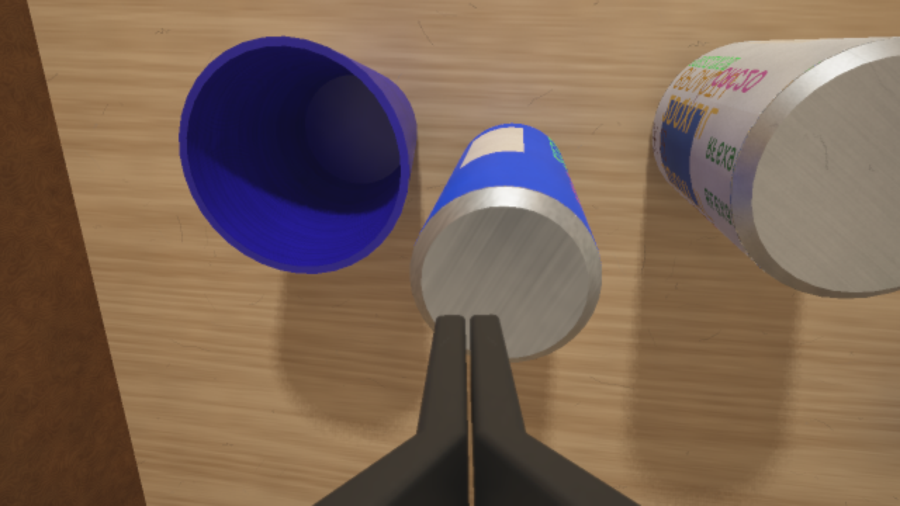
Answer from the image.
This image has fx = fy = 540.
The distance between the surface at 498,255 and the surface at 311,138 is 16 centimetres.
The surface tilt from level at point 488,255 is 0°.
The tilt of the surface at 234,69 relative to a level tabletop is 81°.
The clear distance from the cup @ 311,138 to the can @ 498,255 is 1 centimetre.
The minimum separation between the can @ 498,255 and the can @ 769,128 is 4 centimetres.
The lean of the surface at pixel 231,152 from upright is 9°.
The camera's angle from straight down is 22°.
